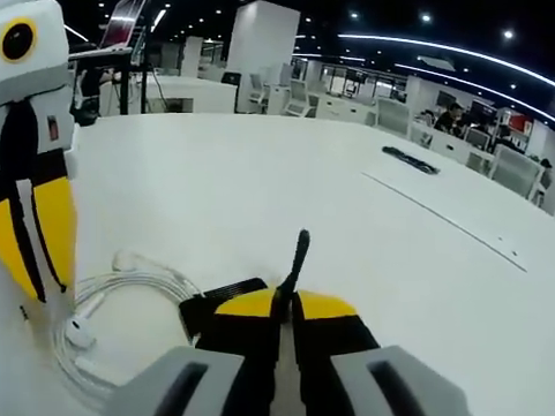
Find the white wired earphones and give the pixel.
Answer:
(81, 333)

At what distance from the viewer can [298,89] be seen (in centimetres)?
344.0

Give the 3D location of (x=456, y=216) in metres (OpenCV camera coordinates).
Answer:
(0.277, 0.019, 0.306)

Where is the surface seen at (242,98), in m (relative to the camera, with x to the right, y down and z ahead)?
(-0.741, -2.275, 4.694)

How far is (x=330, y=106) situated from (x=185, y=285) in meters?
3.25

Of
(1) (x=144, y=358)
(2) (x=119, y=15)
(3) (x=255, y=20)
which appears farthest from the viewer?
(3) (x=255, y=20)

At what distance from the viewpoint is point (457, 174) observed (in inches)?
21.71

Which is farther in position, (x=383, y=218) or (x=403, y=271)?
(x=383, y=218)

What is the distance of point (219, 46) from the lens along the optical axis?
4.99 m

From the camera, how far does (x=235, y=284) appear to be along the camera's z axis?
0.488 ft

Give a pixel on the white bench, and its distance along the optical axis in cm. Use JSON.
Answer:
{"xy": [404, 258], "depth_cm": 20.6}

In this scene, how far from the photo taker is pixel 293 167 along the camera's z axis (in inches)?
14.30

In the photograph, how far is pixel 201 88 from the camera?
1.98m

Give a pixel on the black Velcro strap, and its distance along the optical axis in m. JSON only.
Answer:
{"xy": [196, 314], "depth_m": 0.122}

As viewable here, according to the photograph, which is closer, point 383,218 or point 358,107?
point 383,218

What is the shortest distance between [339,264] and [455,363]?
123mm

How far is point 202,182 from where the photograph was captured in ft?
0.88

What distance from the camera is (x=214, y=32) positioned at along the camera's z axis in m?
4.81

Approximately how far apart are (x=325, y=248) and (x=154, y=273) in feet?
0.45

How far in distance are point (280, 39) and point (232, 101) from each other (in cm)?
344.2
